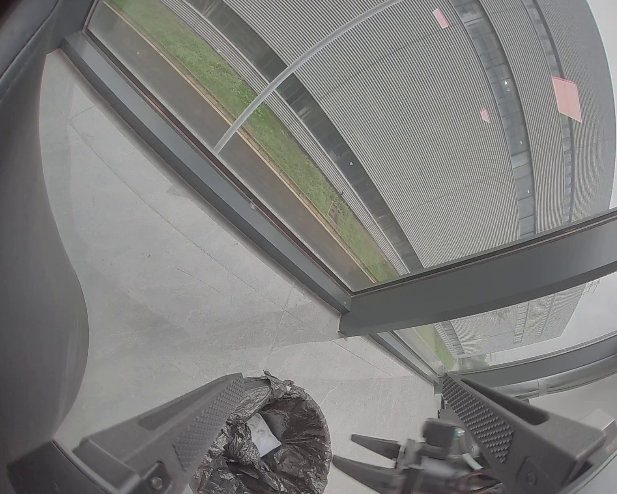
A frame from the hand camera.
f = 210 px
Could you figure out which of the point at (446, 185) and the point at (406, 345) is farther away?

point at (406, 345)

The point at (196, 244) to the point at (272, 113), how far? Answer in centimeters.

35.7

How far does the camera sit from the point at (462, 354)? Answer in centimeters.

102.7

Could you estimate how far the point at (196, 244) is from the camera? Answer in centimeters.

50.0

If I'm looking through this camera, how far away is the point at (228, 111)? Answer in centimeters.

47.3

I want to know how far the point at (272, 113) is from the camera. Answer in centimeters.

46.2

